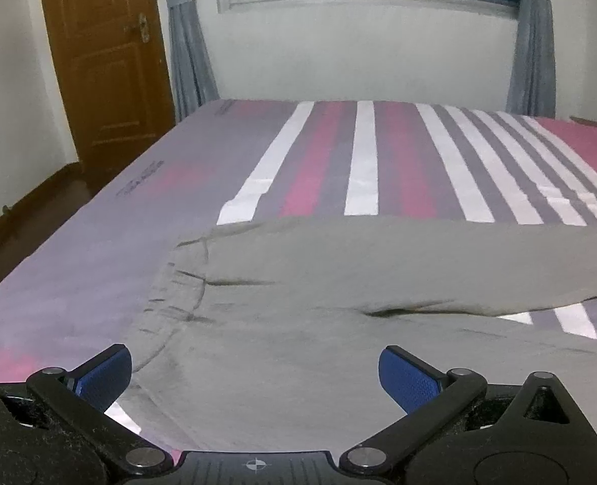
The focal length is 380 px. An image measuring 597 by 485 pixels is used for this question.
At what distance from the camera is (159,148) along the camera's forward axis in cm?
95.3

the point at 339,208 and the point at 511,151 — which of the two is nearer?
the point at 339,208

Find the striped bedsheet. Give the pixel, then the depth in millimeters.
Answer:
(358, 171), 763 millimeters

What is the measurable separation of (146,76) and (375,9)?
135.9 centimetres

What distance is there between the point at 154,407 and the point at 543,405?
0.33m

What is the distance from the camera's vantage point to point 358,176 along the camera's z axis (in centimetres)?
73.9

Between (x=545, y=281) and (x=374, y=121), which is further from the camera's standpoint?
(x=374, y=121)

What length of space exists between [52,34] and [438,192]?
8.178ft

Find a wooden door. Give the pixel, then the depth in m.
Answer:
[100,40], 1.822 m

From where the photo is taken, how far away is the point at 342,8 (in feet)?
5.51

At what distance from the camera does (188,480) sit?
0.05 metres

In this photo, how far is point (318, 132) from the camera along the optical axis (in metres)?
0.99

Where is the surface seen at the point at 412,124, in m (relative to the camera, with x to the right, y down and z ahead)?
(0.340, -0.344, 1.032)

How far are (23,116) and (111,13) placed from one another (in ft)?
2.83

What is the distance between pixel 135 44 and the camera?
6.012 ft

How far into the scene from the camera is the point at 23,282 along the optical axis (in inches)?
19.26

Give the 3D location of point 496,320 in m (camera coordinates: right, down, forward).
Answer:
(0.241, 0.091, 0.400)

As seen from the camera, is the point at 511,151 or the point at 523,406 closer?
the point at 523,406

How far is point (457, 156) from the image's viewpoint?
82.8 centimetres
